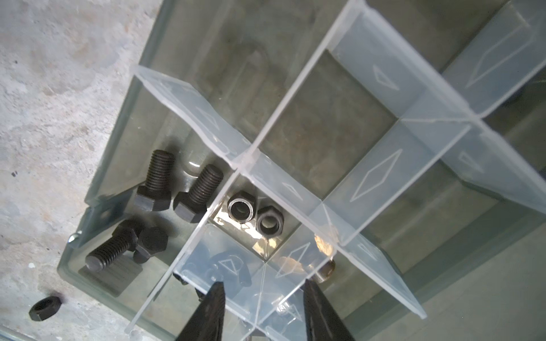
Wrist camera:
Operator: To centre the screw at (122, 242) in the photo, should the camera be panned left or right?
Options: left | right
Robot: left
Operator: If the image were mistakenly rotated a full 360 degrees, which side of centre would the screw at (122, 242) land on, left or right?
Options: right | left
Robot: left
